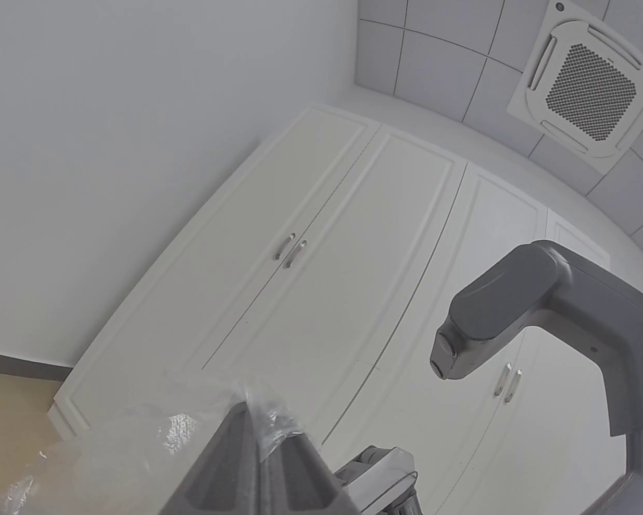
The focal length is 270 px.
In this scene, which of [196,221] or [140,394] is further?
[196,221]

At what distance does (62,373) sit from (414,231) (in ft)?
5.193

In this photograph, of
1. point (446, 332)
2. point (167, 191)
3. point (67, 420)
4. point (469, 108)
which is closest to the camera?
point (446, 332)

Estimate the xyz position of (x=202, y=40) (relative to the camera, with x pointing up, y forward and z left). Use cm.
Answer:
(80.4, 75.7, 38.7)

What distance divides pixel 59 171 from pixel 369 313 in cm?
102.4

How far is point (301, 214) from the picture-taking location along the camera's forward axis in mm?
938

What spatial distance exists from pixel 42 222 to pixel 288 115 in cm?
138.3

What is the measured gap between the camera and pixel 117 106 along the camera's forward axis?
610 mm

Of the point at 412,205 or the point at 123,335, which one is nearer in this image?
the point at 123,335

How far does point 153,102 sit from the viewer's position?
2.366 ft

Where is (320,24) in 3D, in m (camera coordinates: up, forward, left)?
(1.384, 1.332, -0.069)

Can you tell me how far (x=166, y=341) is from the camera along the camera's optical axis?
0.727 metres

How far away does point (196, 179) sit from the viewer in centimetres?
110.5

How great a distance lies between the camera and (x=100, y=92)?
53.9 centimetres

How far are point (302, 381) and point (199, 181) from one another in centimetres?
96.6

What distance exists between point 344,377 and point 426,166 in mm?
837

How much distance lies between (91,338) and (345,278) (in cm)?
112.1

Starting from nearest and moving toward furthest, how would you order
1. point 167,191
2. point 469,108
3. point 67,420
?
point 67,420, point 167,191, point 469,108

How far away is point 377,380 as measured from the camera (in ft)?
2.336

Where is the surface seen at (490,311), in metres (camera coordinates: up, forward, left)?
(-0.031, 0.154, -0.104)

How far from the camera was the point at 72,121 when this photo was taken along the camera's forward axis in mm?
501

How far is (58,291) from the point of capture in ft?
2.188

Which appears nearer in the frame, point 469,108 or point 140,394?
point 140,394
